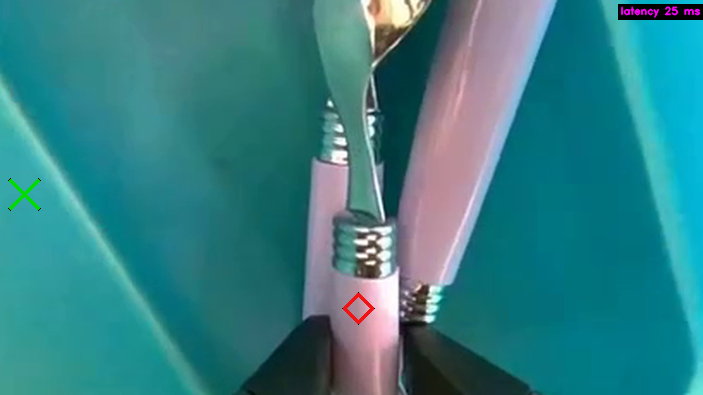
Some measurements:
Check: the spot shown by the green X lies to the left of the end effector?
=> yes
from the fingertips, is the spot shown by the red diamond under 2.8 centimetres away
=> yes
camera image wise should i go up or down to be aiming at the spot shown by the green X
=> up
